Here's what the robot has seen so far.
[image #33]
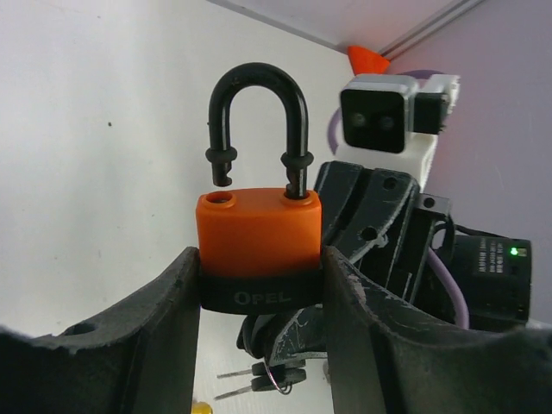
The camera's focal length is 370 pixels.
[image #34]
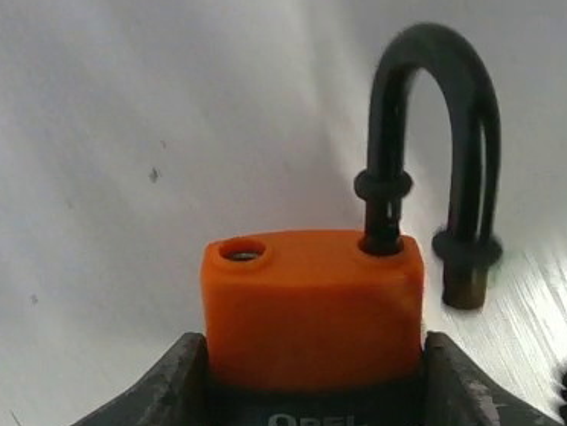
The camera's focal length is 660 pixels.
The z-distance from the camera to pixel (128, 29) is 14.4 cm.
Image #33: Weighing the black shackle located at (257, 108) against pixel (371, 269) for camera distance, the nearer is pixel (371, 269).
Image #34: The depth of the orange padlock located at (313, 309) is 11.9 cm.
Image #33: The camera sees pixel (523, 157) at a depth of 71.2 cm.
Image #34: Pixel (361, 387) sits 12.4 cm from the camera.
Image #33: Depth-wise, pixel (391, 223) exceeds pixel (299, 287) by 6.2 cm.
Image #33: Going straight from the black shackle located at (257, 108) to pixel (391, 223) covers 42.7 cm.
